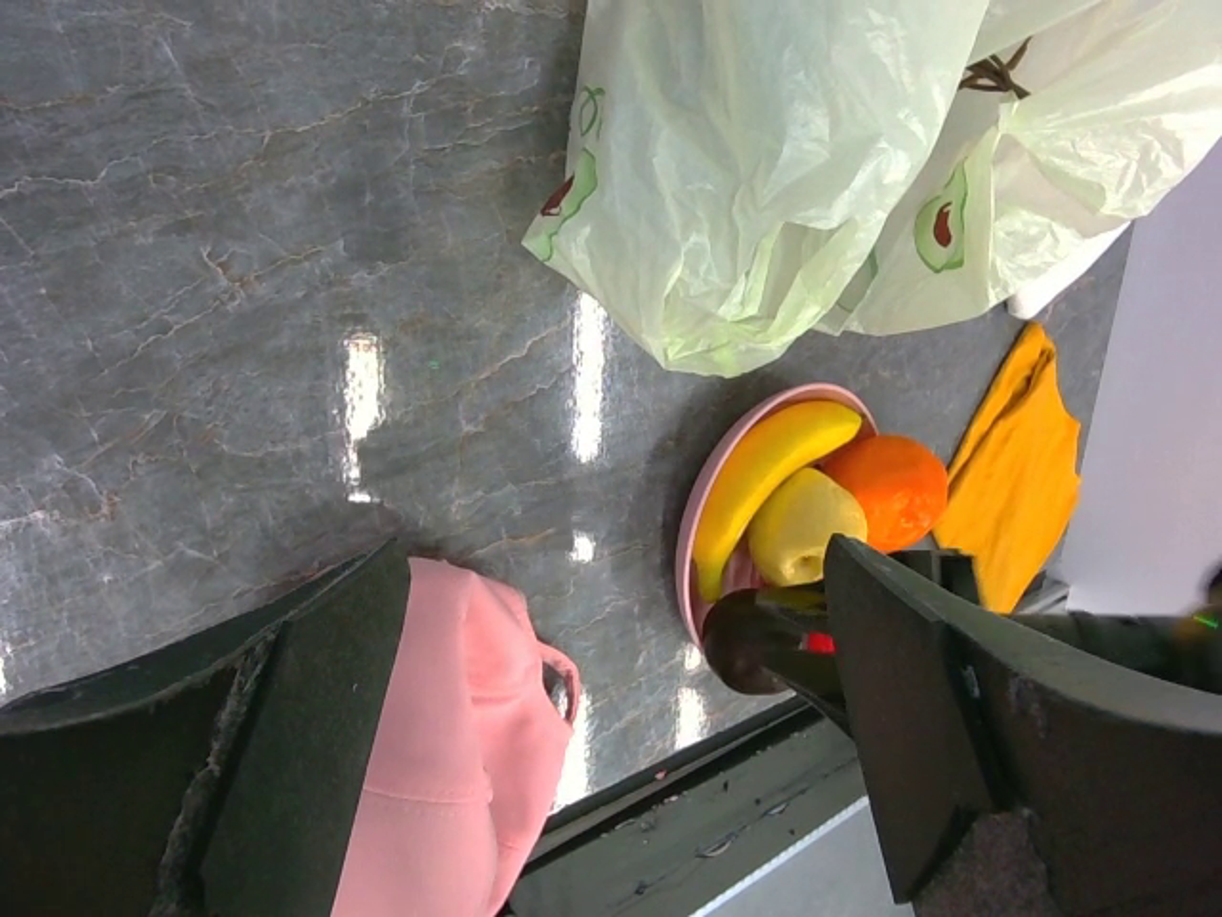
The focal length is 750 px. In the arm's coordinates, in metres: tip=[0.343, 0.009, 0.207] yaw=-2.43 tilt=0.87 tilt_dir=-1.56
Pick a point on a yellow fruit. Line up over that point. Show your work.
Yellow fruit: at (799, 434)
Where the gripper would land: (319, 410)
Error right in the picture: about 0.269 m
Error up in the picture: about -0.043 m
Picture right, in the arm's axes = (cos(yaw), sin(yaw)) = (cos(-2.43), sin(-2.43)) = (-0.757, -0.653)
Picture up, in the arm's axes = (-sin(yaw), cos(yaw)) = (0.653, -0.757)
Move = error right * picture right + error up * picture up = 0.269 * (-0.757, -0.653) + (-0.043) * (0.653, -0.757) = (-0.232, -0.143) m
Target = tip + move = (0.343, 0.009) + (-0.232, -0.143) = (0.111, -0.134) m
Distance to move = sqrt((-0.232)^2 + (-0.143)^2) = 0.273 m
Lined up before moving (within 0.02 m)? 0.273 >= 0.02, so no
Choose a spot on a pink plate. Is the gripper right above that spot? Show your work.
Pink plate: at (739, 572)
Where the gripper would land: (319, 410)
Error right in the picture: about 0.236 m
Error up in the picture: about -0.129 m
Picture right, in the arm's axes = (cos(yaw), sin(yaw)) = (cos(-2.43), sin(-2.43)) = (-0.757, -0.653)
Picture up, in the arm's axes = (-sin(yaw), cos(yaw)) = (0.653, -0.757)
Move = error right * picture right + error up * picture up = 0.236 * (-0.757, -0.653) + (-0.129) * (0.653, -0.757) = (-0.263, -0.056) m
Target = tip + move = (0.343, 0.009) + (-0.263, -0.056) = (0.080, -0.047) m
Distance to move = sqrt((-0.263)^2 + (-0.056)^2) = 0.269 m
Lined up (within 0.02 m)? 0.269 >= 0.02, so no
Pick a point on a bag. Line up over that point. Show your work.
Bag: at (749, 138)
Where the gripper would land: (319, 410)
Error right in the picture: about 0.140 m
Error up in the picture: about 0.103 m
Picture right, in the arm's axes = (cos(yaw), sin(yaw)) = (cos(-2.43), sin(-2.43)) = (-0.757, -0.653)
Picture up, in the arm's axes = (-sin(yaw), cos(yaw)) = (0.653, -0.757)
Move = error right * picture right + error up * picture up = 0.140 * (-0.757, -0.653) + 0.103 * (0.653, -0.757) = (-0.039, -0.169) m
Target = tip + move = (0.343, 0.009) + (-0.039, -0.169) = (0.304, -0.160) m
Distance to move = sqrt((-0.039)^2 + (-0.169)^2) = 0.173 m
Lined up before moving (within 0.02 m)? 0.173 >= 0.02, so no
